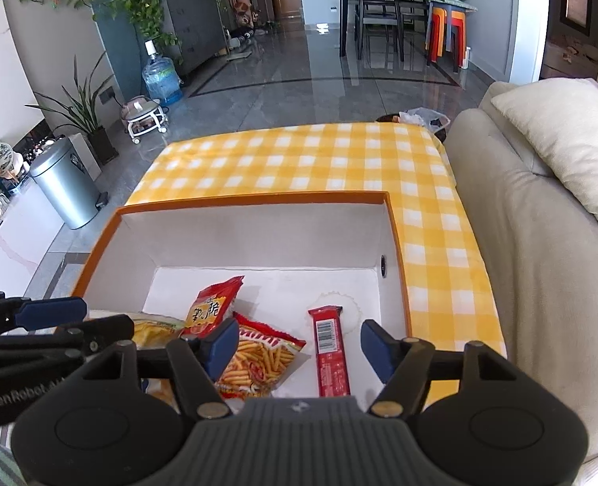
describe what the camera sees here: A black gripper is over an open white-lined box of snack packets on a checked tablecloth, with a beige sofa to the right and a grey tiled floor behind.
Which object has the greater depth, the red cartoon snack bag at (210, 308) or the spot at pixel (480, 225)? the spot at pixel (480, 225)
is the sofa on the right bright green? No, the sofa is beige.
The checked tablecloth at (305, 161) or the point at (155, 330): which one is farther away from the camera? the checked tablecloth
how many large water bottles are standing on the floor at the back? Just one
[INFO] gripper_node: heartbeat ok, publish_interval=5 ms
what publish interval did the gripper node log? 5 ms
